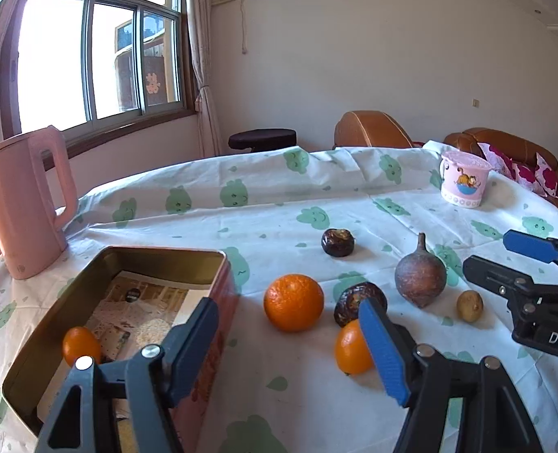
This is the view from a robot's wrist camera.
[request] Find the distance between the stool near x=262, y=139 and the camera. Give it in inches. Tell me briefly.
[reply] Approximately 76.2 inches.
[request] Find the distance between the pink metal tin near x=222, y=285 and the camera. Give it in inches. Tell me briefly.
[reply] Approximately 6.9 inches.
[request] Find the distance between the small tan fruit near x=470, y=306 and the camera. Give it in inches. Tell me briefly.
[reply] Approximately 6.1 inches.
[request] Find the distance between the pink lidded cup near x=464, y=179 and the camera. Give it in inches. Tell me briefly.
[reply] Approximately 13.1 inches.
